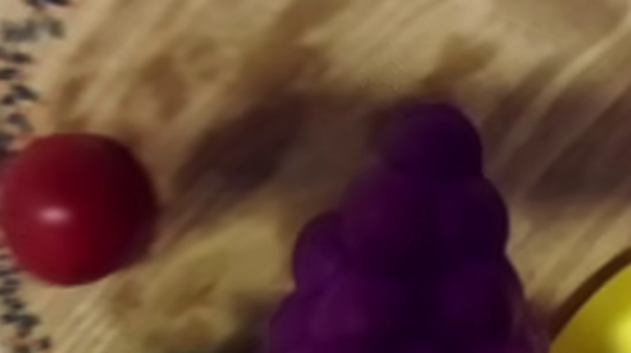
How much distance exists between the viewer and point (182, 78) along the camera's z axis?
0.695 ft

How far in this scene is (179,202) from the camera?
223mm

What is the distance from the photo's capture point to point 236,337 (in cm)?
22.8

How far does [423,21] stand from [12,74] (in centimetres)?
14.8

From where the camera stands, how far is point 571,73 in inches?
6.96

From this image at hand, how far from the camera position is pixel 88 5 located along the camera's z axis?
0.210 metres

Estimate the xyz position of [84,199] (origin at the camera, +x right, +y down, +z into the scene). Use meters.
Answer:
(-0.069, 0.006, 0.187)

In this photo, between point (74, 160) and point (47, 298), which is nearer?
point (74, 160)

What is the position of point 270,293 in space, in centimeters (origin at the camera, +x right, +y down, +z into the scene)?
(-1.6, 4.0, 22.0)

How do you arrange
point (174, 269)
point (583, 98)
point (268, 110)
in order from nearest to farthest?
point (583, 98), point (268, 110), point (174, 269)

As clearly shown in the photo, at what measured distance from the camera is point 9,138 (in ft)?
0.751

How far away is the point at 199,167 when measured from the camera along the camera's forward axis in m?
0.218

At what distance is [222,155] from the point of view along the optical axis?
215 millimetres

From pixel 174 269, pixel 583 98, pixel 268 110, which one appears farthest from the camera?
pixel 174 269

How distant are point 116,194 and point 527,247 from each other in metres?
0.128

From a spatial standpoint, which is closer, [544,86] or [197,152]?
[544,86]

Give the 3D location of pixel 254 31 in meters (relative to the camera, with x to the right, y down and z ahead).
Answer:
(-0.019, -0.046, 0.202)

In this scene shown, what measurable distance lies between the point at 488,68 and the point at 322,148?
0.188 feet

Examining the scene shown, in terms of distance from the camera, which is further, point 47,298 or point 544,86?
point 47,298

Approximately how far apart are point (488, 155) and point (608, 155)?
0.119 feet

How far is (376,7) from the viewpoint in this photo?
19.0 centimetres

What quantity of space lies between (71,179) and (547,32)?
146mm
